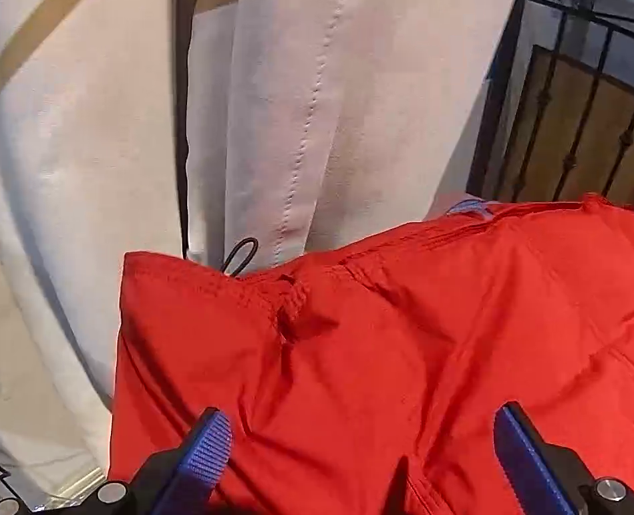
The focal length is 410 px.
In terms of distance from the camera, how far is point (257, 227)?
265 millimetres

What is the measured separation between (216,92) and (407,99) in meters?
0.13

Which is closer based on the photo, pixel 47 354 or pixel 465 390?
pixel 465 390

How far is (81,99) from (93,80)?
0.01 meters

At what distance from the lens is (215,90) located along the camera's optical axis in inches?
8.25

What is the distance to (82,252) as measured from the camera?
219 millimetres

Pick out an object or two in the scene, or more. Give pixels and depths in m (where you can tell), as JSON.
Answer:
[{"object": "black wrought-iron railing", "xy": [632, 116], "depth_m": 0.730}, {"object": "red garment", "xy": [398, 383]}]

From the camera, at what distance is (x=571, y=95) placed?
85.2 centimetres

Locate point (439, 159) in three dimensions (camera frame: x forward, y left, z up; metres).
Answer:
(0.340, -0.105, 0.086)

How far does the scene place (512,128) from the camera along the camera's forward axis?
1.05 meters

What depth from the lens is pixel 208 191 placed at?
257 mm

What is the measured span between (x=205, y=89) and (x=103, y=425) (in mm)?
321

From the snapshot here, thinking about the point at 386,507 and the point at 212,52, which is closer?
the point at 386,507

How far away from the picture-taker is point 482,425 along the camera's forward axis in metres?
0.17

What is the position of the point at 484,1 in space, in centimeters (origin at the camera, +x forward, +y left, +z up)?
(22.7, -10.8, 18.1)

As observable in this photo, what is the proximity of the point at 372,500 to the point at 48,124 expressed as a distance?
228 millimetres

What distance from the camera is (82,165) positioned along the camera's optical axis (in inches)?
7.46

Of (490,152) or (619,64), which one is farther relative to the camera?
(490,152)
